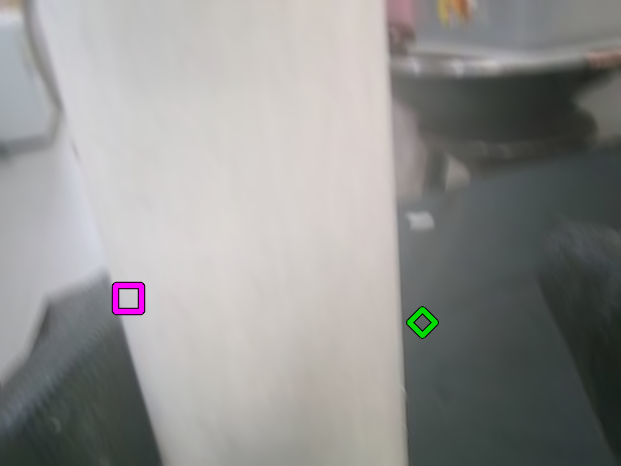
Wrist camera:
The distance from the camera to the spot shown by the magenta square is 6 centimetres.
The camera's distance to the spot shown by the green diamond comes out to 39 centimetres.
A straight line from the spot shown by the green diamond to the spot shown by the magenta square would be 34 centimetres long.
